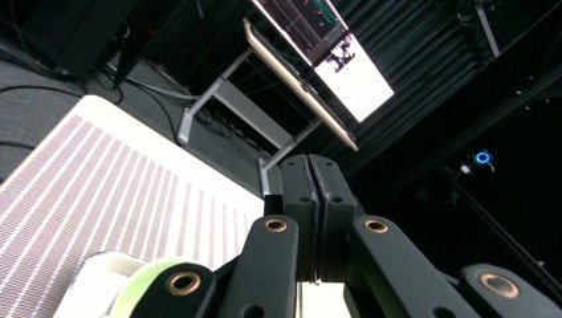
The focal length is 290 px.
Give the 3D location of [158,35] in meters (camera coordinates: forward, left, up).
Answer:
(1.290, 0.552, 0.561)

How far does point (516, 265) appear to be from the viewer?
1.222 metres

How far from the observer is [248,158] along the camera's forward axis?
239.7 centimetres

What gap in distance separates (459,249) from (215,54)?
2.016 meters

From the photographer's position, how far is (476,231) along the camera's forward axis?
1.408 meters

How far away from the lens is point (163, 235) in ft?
1.096

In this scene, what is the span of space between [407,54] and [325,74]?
2.786 feet

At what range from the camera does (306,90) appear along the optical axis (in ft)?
5.982

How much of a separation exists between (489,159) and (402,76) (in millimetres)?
1174

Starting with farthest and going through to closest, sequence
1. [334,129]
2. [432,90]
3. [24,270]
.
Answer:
[432,90], [334,129], [24,270]

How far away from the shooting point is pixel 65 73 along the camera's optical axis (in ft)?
4.475

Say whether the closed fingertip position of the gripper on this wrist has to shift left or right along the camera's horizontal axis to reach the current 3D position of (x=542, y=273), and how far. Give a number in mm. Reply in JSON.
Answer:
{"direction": "right", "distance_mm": 1003}

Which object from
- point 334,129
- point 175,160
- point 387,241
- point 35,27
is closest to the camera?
point 387,241

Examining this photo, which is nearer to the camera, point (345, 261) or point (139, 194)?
point (345, 261)

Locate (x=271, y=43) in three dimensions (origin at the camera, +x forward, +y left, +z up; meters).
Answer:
(1.990, 0.068, 0.806)

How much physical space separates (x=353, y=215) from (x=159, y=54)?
2.409m

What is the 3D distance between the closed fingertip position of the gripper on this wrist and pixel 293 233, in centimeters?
4.7

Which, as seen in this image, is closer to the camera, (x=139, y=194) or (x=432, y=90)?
(x=139, y=194)

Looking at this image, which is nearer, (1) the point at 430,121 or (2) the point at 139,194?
(2) the point at 139,194

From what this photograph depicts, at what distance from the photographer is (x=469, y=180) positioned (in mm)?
1561

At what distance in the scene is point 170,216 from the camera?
36.2cm

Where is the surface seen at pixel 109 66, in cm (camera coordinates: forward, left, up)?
(169.4, 101.7, 54.9)

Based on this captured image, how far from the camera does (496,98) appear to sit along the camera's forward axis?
152.4 centimetres

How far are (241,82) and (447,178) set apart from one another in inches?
60.49

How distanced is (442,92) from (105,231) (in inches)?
113.35

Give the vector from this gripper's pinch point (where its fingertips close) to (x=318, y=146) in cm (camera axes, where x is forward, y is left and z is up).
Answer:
(259.5, -34.6, 12.9)

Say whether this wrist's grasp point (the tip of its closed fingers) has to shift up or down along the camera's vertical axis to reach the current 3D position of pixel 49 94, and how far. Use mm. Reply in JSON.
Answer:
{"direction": "up", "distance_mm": 292}
